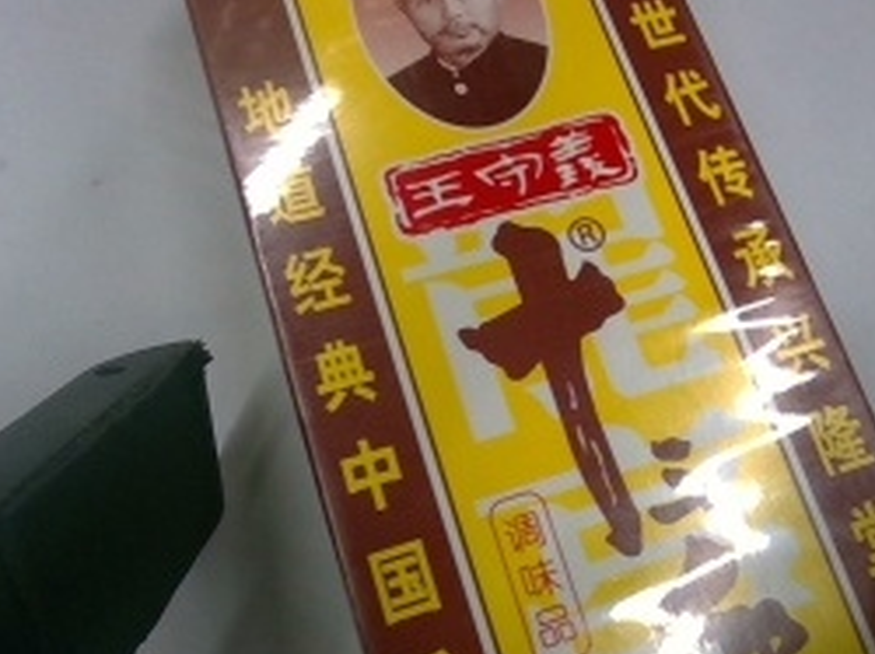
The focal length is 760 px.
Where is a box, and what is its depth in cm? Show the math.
Location: (652, 599)
Endpoints: (308, 448), (821, 306)
Apparent size = sqrt((821 - 308)^2 + (448 - 306)^2) = 532 px
Actual size ≈ 5.7 cm
Distance = focal length * actual size / apparent size = 760 * 5.7 / 532 = 8.1 cm
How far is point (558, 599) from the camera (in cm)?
7.4
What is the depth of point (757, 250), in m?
0.086
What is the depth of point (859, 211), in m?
0.117
